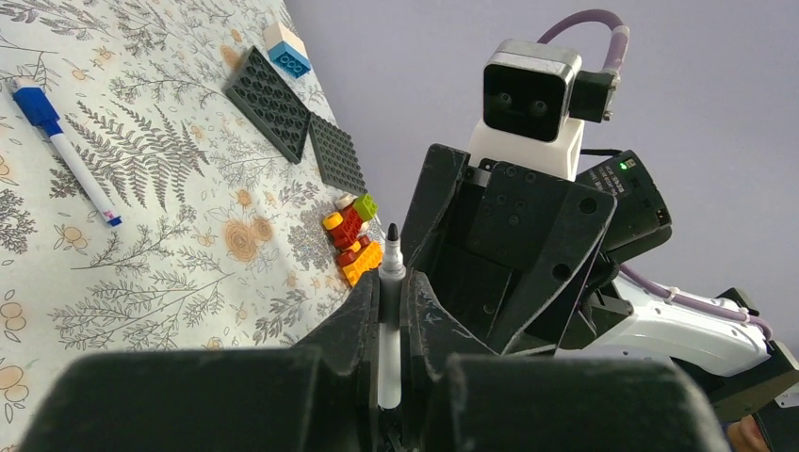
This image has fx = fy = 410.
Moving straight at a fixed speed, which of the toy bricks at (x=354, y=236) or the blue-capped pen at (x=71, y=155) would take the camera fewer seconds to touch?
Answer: the blue-capped pen
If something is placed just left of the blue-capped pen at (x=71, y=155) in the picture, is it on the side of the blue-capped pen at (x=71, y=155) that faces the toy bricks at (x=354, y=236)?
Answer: no
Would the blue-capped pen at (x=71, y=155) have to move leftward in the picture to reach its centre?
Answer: no
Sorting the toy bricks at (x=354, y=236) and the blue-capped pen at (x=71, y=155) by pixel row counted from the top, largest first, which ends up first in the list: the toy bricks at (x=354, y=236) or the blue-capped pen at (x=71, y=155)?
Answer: the toy bricks
